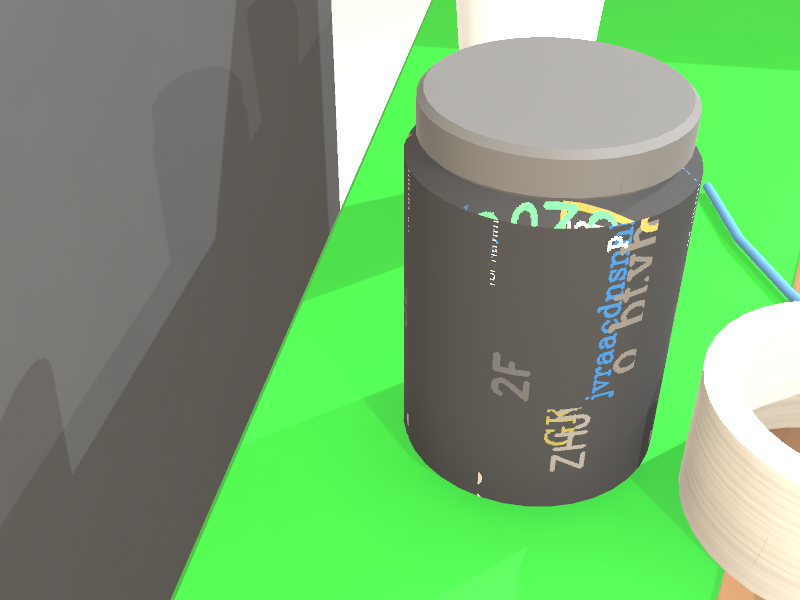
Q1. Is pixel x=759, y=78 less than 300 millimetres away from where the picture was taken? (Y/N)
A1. N

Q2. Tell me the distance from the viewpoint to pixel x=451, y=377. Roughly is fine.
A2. 305 millimetres

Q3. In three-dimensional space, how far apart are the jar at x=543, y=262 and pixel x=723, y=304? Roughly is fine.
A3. 181 millimetres

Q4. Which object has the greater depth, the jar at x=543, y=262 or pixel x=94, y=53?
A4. Pixel x=94, y=53

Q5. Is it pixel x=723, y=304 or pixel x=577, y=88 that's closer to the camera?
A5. Pixel x=577, y=88

